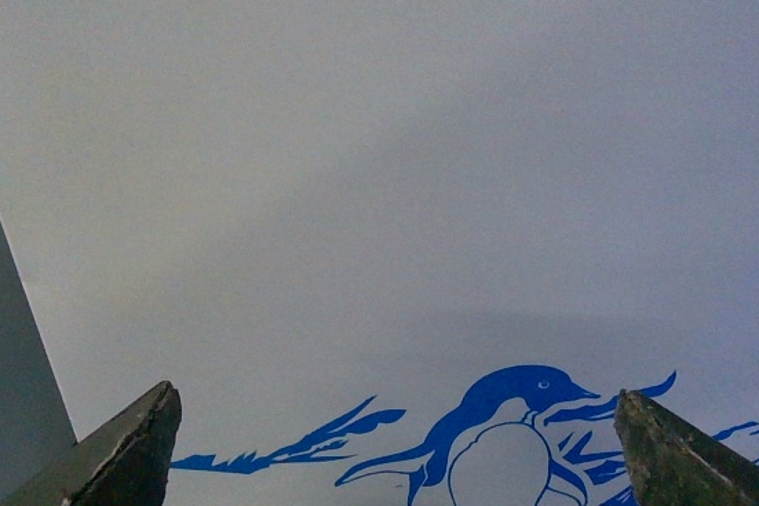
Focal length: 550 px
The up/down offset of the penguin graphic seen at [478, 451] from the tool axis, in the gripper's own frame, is 112mm down.
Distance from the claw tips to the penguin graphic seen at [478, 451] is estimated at 155mm.
